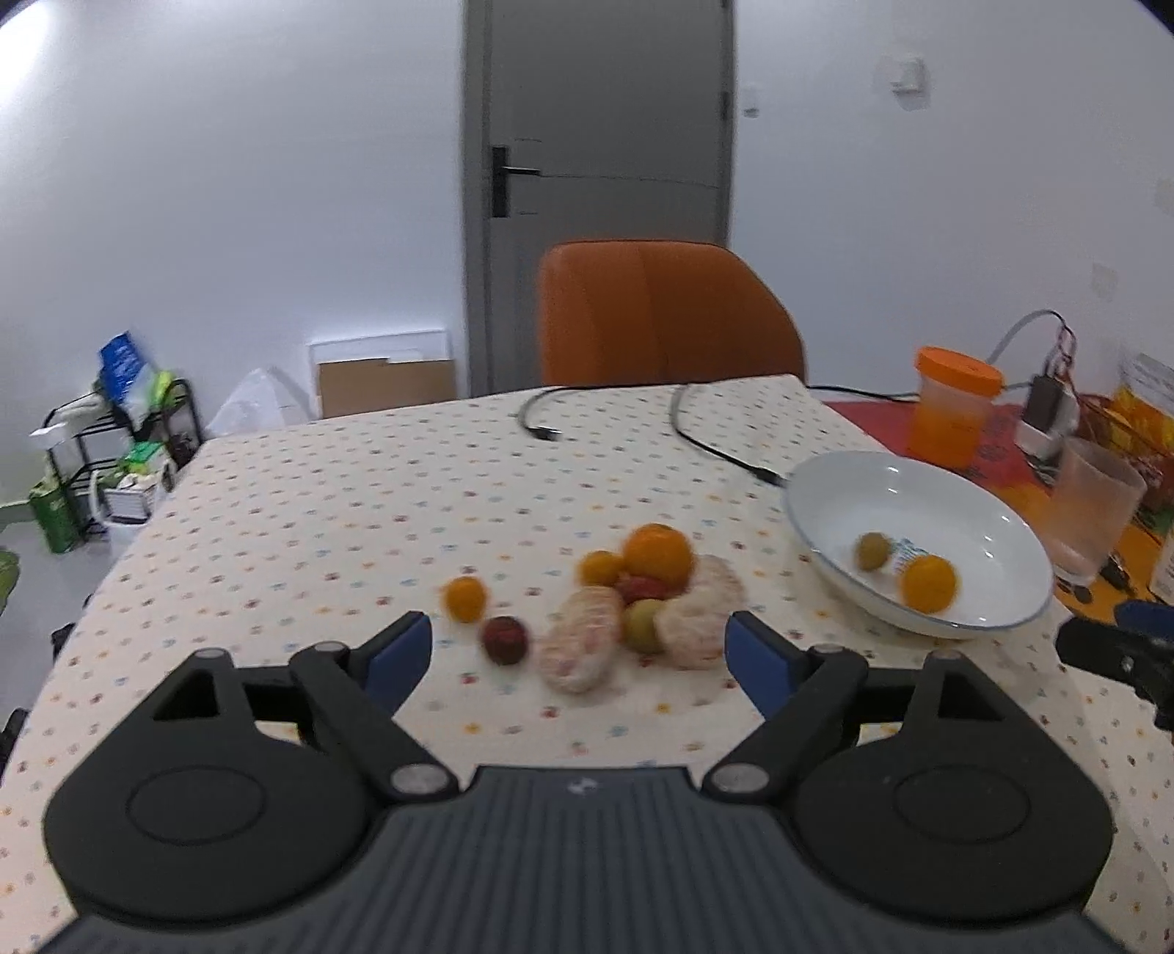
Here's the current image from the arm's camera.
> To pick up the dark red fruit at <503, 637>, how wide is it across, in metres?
0.024 metres
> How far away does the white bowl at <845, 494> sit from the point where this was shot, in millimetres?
379 millimetres
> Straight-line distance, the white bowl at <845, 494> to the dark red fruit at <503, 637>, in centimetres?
27.4 centimetres
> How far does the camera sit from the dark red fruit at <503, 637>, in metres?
0.261 metres
